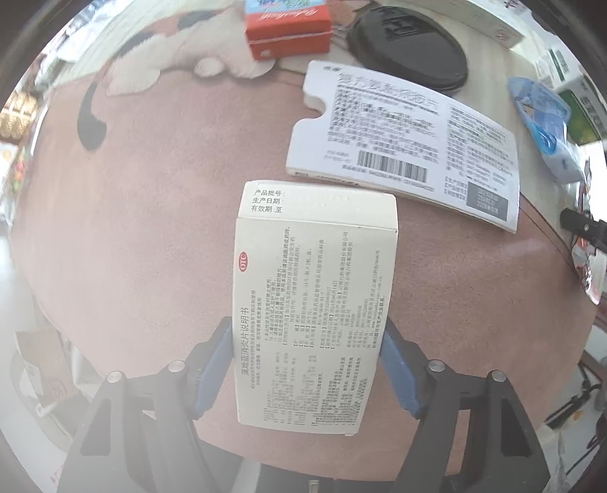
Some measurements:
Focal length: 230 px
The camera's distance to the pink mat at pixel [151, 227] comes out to 15.8 cm.
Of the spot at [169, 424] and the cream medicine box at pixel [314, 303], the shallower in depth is the spot at [169, 424].
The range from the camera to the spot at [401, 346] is 8.6 cm.
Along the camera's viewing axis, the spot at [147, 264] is 16.0 cm out.
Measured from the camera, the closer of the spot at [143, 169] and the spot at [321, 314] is the spot at [321, 314].
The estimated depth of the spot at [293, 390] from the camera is 11.0 cm.
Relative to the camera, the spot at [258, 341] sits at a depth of 10.0 cm.
